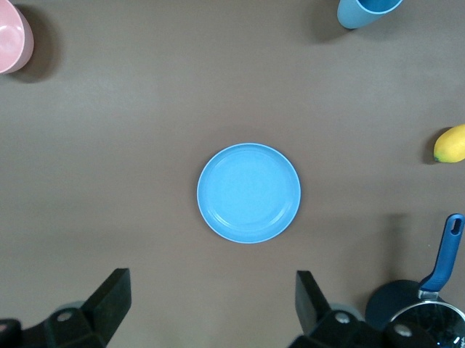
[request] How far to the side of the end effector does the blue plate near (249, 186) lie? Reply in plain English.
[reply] My estimate is 0.044 m to the right.
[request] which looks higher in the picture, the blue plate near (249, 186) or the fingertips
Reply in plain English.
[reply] The blue plate near (249, 186) is higher in the picture.
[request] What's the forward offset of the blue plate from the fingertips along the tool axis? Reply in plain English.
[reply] 0.392 m more.
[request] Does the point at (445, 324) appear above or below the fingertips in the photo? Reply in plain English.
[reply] The point at (445, 324) appears below the fingertips in the photo.
